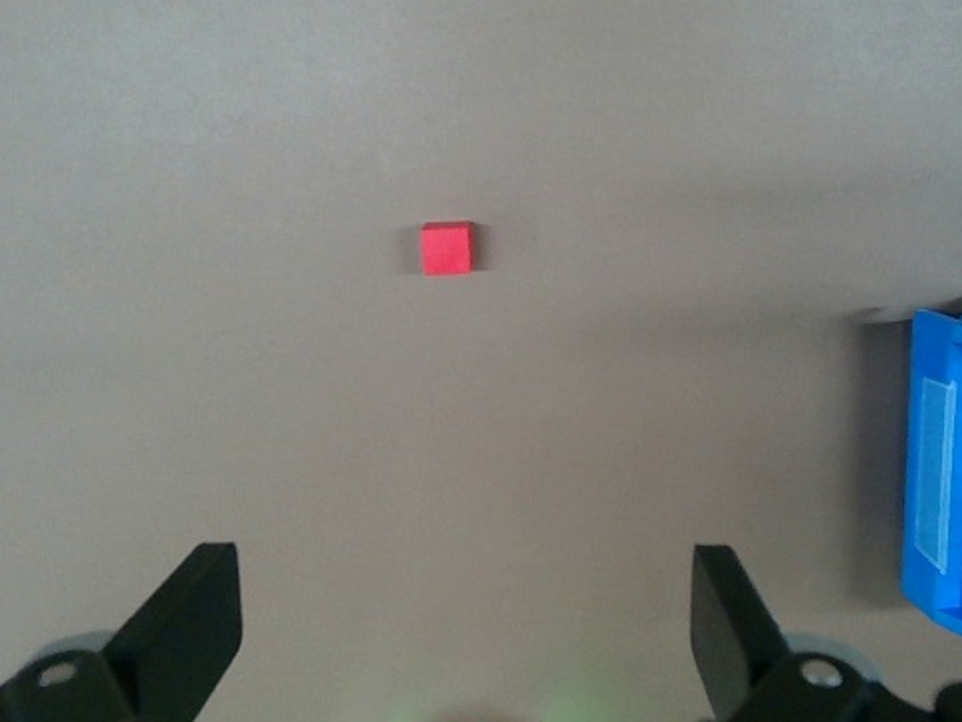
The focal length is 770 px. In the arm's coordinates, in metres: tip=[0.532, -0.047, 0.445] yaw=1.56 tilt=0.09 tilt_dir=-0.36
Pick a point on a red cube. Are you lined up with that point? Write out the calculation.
Red cube: at (447, 246)
Going straight down, the gripper lands at: (519, 287)
Gap right in the image ≈ -0.052 m
Gap up in the image ≈ 0.036 m
Image right, in the arm's axes = (cos(yaw), sin(yaw)) = (cos(1.56), sin(1.56)) = (0.011, 1.000)
Image up, in the arm's axes = (-sin(yaw), cos(yaw)) = (-1.000, 0.011)
Move = gap right · image right + gap up · image up = -0.052 · (0.011, 1.000) + 0.036 · (-1.000, 0.011) = (-0.037, -0.052) m
Target = tip + move = (0.532, -0.047) + (-0.037, -0.052) = (0.495, -0.099) m
Length of the move = √((-0.037)² + (-0.052)²) = 0.064 m
Lined up (within 0.02 m)? 0.064 ≥ 0.02, so no
